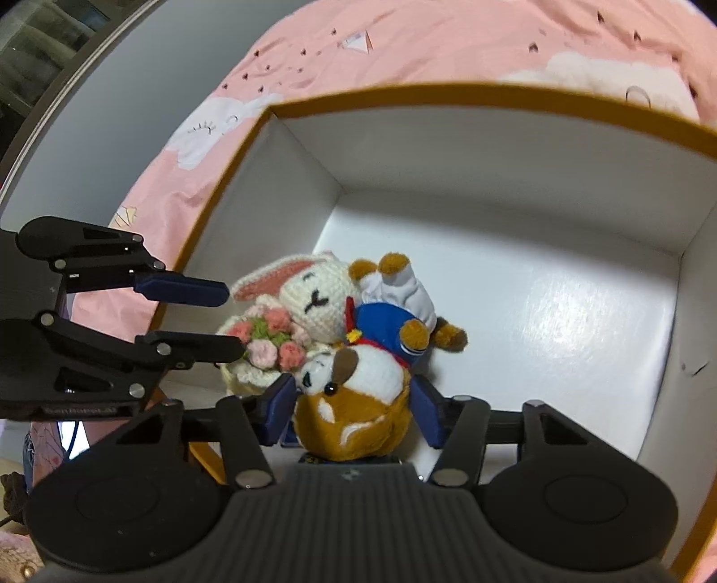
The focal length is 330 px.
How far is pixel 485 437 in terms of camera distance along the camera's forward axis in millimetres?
75

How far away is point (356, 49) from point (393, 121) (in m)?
0.319

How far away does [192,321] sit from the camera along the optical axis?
0.698 ft

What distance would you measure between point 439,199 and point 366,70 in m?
0.231

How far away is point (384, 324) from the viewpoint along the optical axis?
177 millimetres

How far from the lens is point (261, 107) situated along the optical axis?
390 millimetres

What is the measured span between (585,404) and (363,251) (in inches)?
7.68

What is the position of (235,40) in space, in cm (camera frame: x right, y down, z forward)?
(-50.8, -111.8, 104.0)

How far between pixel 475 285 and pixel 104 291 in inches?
15.24

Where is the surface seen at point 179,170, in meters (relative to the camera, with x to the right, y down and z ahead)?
(-0.257, -0.193, 0.414)

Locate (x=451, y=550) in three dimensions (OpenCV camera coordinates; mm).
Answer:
(13, 34, 35)

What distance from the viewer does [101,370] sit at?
0.108m

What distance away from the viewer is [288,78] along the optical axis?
0.447 m

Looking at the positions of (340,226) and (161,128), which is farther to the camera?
(161,128)

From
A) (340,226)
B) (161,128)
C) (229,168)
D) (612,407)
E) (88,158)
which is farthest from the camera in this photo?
(161,128)

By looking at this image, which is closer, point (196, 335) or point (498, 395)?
point (196, 335)

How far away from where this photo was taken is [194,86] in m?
1.045

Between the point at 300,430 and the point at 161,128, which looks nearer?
the point at 300,430

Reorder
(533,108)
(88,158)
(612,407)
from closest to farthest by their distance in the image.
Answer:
(533,108), (612,407), (88,158)

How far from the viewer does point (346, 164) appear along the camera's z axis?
25.4 centimetres

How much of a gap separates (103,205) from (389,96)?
136.3cm

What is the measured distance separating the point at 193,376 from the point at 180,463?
17.6 centimetres

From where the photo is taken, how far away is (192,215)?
33.7cm
